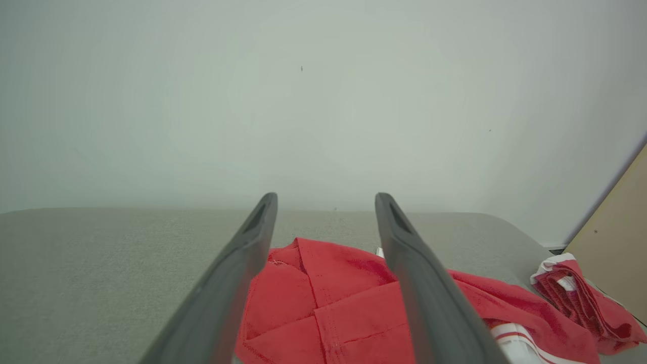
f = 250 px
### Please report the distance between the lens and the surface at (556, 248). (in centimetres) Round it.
The depth is 109 cm.

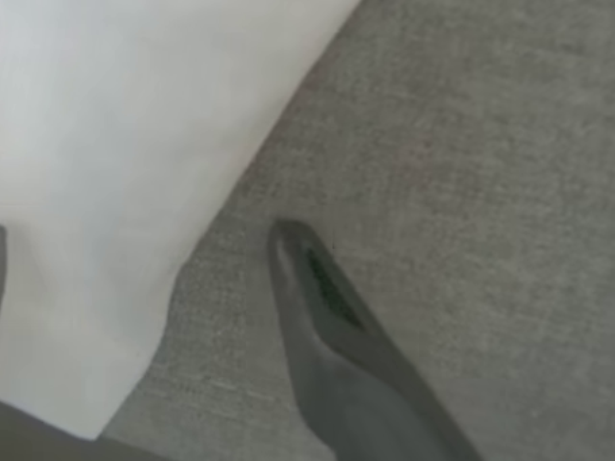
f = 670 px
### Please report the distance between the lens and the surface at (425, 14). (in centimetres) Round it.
The depth is 9 cm.

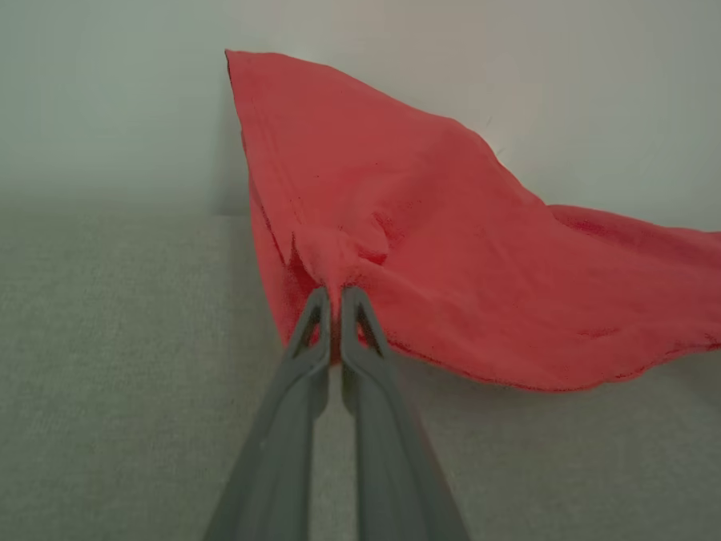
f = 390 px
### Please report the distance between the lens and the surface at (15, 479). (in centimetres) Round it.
The depth is 13 cm.

